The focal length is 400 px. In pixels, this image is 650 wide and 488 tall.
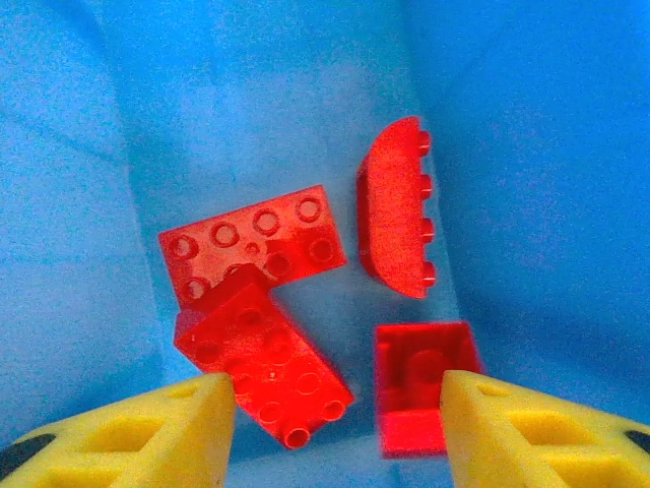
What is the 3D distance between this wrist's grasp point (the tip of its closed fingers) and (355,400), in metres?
0.080

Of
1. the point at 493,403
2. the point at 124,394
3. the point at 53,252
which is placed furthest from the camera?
the point at 124,394

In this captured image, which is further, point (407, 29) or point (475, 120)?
point (407, 29)

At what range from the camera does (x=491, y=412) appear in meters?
0.069

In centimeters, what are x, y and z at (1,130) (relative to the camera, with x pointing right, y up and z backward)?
(-8.0, 2.8, -9.6)

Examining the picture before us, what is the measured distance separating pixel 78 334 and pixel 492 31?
5.65 inches

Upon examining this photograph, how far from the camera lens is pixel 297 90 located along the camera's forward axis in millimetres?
168

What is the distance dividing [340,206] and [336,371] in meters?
0.067

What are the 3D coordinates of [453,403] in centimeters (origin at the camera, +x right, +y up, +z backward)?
(2.6, -3.3, -8.3)

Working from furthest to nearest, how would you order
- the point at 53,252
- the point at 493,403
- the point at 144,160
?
the point at 144,160 > the point at 53,252 > the point at 493,403

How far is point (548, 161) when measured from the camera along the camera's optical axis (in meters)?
0.096

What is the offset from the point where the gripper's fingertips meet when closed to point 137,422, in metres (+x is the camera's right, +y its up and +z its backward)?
(-0.036, 0.003, 0.022)

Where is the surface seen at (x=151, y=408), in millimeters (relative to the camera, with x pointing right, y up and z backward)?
(-33, -30, -72)

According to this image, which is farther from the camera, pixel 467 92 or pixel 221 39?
pixel 221 39

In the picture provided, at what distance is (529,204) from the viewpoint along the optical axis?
107 millimetres

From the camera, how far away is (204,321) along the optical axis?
0.422 ft

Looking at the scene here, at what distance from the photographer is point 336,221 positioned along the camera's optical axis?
0.168 m

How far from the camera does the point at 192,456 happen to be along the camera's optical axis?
6.9 centimetres

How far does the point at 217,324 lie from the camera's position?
0.130m

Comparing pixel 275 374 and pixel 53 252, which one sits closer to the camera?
pixel 53 252

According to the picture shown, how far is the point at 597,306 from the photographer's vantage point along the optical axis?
88 mm

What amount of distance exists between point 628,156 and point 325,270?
10.0 cm

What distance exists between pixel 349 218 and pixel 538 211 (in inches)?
3.13

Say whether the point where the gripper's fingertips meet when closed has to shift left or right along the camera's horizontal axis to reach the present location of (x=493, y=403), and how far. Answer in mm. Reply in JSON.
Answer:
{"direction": "right", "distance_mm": 28}

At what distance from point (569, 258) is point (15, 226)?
0.132 meters

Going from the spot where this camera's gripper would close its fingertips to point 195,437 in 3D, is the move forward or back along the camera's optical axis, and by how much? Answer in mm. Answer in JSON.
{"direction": "back", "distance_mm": 23}

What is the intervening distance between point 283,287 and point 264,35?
0.107 m
